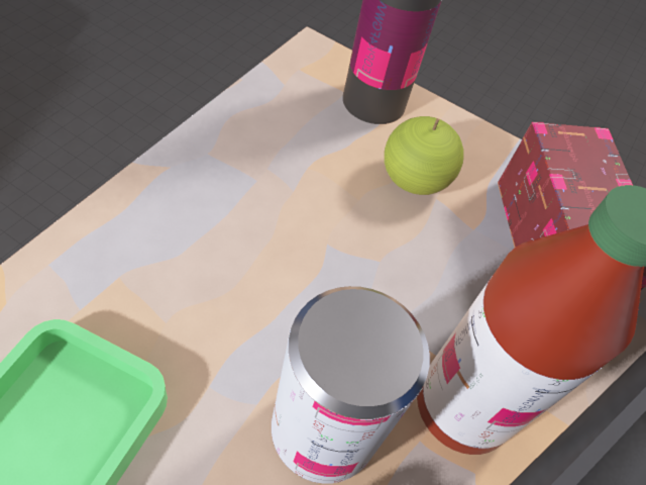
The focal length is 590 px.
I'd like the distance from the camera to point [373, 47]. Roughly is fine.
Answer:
47cm.
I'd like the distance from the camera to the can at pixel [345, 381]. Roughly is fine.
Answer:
26cm.
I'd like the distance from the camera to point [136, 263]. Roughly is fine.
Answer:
42cm.
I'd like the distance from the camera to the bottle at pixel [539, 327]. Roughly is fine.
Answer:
25cm.
